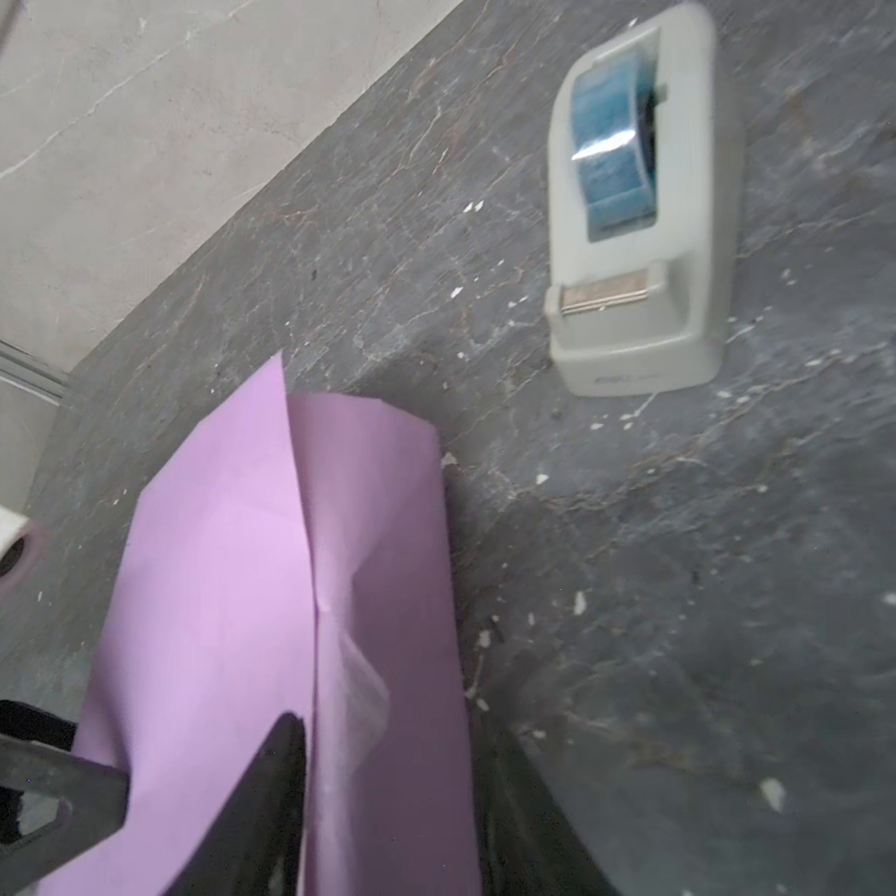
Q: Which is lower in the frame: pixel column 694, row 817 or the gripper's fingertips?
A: Pixel column 694, row 817
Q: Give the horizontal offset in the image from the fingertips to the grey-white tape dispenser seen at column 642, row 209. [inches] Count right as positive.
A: 3.3
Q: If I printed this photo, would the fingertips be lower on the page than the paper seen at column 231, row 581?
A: Yes
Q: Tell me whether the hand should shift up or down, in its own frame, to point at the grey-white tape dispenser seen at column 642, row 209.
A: up
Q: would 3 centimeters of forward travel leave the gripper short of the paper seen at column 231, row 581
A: Yes
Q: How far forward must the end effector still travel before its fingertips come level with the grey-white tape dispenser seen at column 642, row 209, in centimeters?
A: 11.8
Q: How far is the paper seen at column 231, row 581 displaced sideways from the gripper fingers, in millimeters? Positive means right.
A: -47
